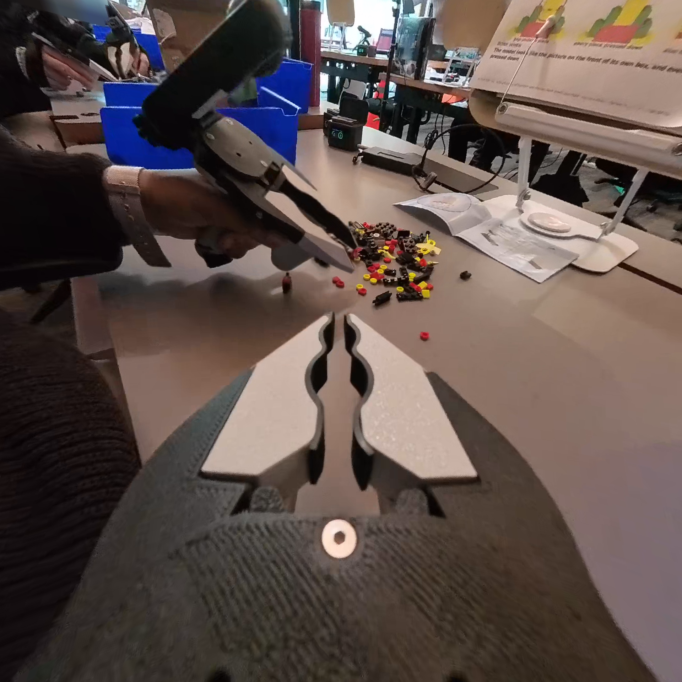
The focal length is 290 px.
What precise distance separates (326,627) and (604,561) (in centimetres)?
21.1

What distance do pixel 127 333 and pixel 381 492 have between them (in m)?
0.268

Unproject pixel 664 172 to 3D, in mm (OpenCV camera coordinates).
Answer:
(331, -172, 292)

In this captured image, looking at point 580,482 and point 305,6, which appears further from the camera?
point 305,6

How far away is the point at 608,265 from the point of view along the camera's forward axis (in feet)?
1.268

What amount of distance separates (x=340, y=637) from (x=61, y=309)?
5.565ft

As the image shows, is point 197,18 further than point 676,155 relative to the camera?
Yes

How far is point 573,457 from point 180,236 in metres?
0.370

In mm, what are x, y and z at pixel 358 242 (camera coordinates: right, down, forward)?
(24, -132, 382)

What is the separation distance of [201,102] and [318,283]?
0.573 ft

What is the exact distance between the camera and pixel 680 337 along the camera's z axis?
30.3cm

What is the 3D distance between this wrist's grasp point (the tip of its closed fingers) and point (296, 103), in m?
0.903

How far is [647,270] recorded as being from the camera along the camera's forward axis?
1.298 ft

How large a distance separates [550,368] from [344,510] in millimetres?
221

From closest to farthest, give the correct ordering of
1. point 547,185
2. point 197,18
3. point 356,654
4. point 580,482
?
1. point 356,654
2. point 580,482
3. point 197,18
4. point 547,185

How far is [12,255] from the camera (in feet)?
0.782

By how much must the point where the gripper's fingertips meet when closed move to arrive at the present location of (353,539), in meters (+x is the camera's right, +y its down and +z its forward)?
(0.002, 0.050, -0.102)

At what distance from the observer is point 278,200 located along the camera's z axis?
0.234 meters

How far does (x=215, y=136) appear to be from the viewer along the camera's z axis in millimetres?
212

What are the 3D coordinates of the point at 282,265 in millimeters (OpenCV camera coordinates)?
(-57, -74, 281)

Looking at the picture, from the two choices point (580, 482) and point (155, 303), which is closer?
point (580, 482)

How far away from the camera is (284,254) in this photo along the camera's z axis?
27.0 centimetres

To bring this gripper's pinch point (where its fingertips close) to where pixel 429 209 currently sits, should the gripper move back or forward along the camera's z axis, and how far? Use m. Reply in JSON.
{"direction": "forward", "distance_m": 0.283}

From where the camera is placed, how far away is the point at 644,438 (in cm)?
21.8

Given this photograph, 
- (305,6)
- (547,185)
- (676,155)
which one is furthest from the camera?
(547,185)

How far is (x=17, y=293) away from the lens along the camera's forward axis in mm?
1264

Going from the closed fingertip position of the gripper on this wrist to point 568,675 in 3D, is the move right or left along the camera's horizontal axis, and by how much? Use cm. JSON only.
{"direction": "right", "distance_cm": 2.9}
